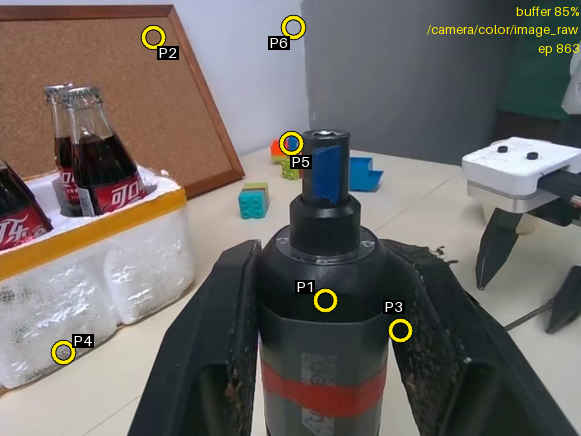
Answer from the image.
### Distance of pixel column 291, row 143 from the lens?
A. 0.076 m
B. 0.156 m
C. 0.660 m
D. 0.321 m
C. 0.660 m

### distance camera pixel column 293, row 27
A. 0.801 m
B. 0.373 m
A. 0.801 m

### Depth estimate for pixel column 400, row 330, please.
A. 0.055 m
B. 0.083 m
B. 0.083 m

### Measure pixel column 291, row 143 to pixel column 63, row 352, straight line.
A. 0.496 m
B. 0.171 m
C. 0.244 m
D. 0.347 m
A. 0.496 m

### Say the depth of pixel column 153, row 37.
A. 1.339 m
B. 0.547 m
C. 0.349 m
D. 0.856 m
B. 0.547 m

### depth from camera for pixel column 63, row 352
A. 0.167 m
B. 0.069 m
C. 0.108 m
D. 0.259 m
D. 0.259 m

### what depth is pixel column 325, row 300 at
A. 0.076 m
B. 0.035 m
A. 0.076 m

